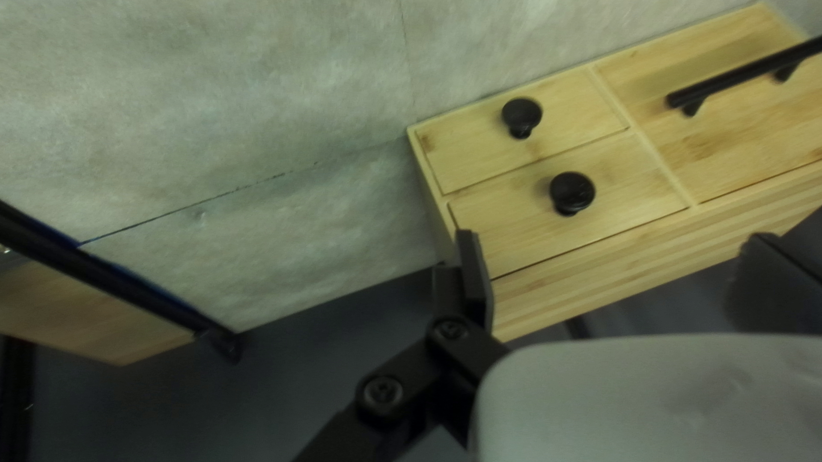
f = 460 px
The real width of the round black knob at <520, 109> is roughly 0.029 m.
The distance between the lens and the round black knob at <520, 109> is 0.348 m.
